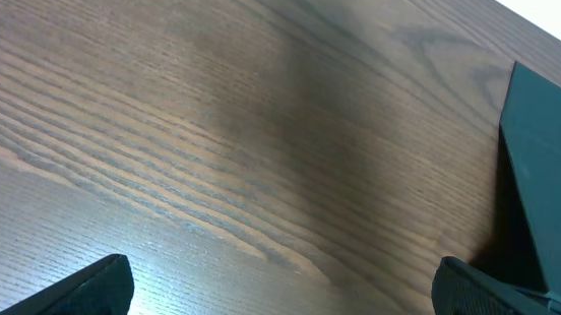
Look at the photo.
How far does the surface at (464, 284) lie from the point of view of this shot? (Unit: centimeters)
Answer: 7.9 centimeters.
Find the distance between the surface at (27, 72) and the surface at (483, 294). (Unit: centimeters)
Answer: 30.6 centimeters.
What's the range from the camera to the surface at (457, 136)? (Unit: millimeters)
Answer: 336 millimeters.
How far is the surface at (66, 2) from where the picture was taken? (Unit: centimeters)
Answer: 25.8 centimeters.
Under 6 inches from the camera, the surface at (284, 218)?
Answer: No.
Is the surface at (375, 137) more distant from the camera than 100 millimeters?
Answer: Yes.
